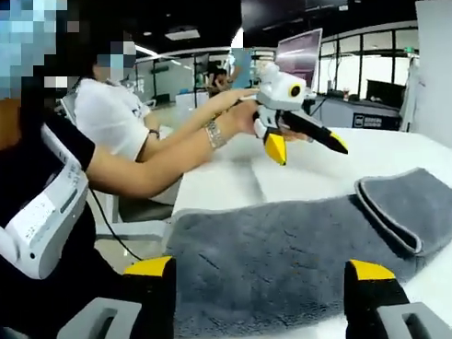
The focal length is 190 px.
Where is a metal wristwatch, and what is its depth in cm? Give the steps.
Position in the image: (214, 136)
Opposite edges: (207, 122), (220, 146)
Span in pixels = sqrt((220 - 207)^2 + (146 - 122)^2) = 27 px
True span: about 5.6 cm
Distance from the camera = focal length * true span / span in pixels = 190 * 5.6 / 27 = 39.4 cm
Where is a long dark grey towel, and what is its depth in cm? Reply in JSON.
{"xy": [260, 268], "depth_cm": 16.6}
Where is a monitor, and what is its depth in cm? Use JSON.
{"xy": [296, 53], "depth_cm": 64.4}
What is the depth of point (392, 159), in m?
0.442
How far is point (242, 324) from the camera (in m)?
0.113
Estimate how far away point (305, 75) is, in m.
0.604
